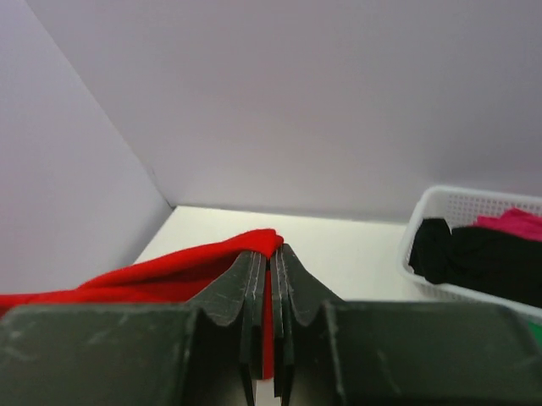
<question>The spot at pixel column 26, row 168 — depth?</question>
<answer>78.9 cm</answer>
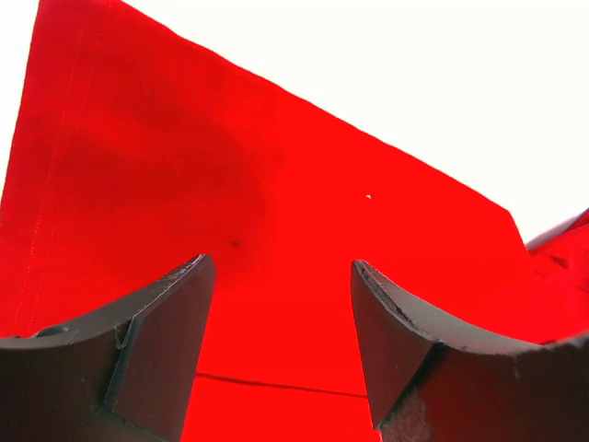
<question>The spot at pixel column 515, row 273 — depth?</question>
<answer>33.7 cm</answer>
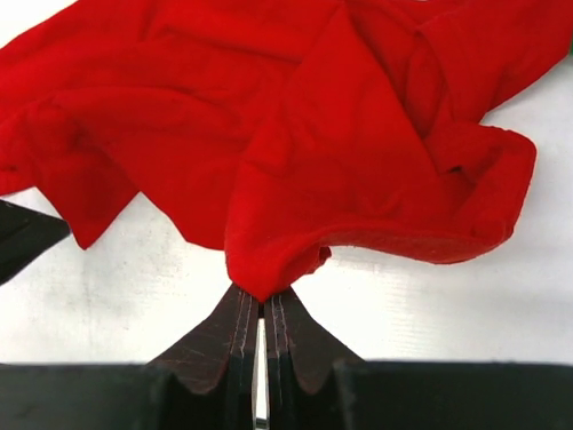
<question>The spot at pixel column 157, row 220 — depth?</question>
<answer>39.2 cm</answer>
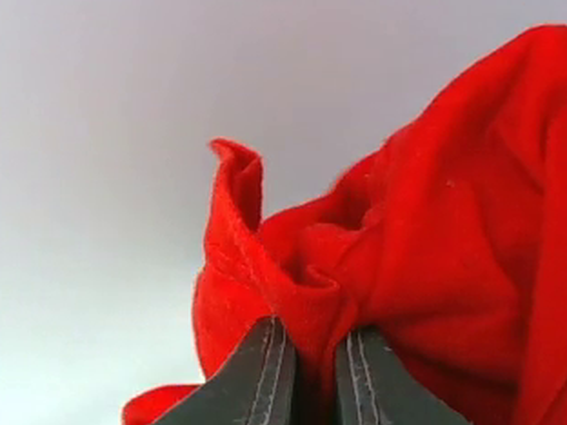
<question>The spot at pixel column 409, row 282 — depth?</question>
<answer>13.9 cm</answer>
